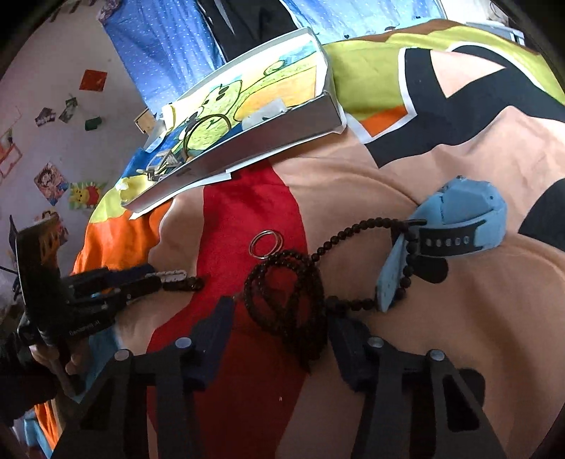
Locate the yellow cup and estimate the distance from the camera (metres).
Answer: Not in frame.
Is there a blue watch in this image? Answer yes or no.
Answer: Yes.
